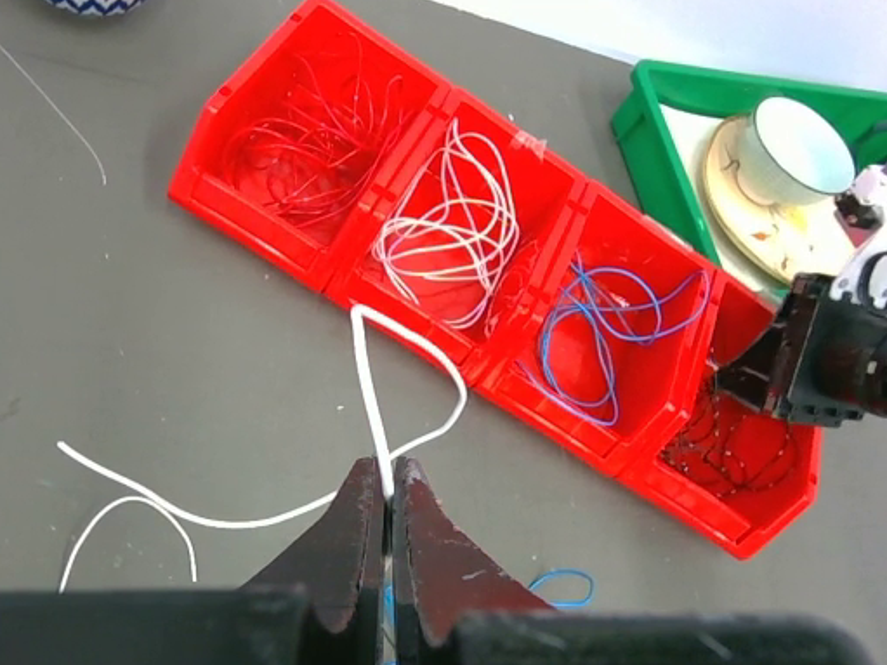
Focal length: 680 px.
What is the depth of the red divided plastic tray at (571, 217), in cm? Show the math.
Actual span ~ 48.2 cm
Opposite edges: (226, 83), (818, 462)
Span in pixels = sqrt((818 - 226)**2 + (462 - 83)**2) = 703 px
Distance from the camera = focal length * actual span / span in pixels = 680 * 48.2 / 703 = 46.6 cm
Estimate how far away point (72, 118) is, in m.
0.47
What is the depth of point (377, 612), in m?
0.07
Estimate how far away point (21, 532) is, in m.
0.37
